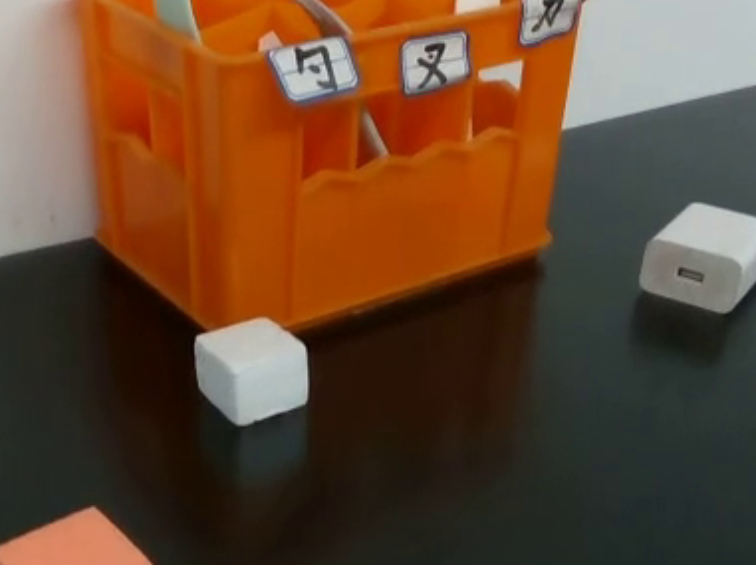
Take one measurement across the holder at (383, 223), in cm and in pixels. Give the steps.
Physical size: about 23.4 cm
Opposite edges: (93, 164), (565, 104)
Size in the image = sqrt((565 - 93)^2 + (164 - 104)^2) = 476 px
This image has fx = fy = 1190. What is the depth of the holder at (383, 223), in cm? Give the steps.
Depth = focal length * physical size / size in the image = 1190 * 23.4 / 476 = 58.5 cm
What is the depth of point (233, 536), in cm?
43.4
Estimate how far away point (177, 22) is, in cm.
51.6
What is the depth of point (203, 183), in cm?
51.5
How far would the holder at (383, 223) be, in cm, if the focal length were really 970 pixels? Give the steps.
Depth = focal length * physical size / size in the image = 970 * 23.4 / 476 = 47.7 cm
